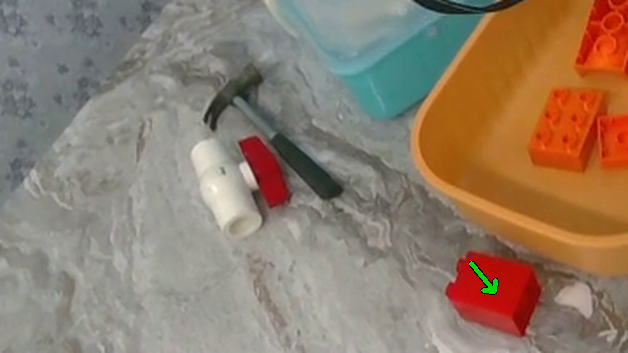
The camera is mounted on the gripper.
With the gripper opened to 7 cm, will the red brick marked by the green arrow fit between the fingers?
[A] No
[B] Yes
B
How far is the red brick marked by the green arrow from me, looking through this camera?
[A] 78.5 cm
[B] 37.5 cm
B
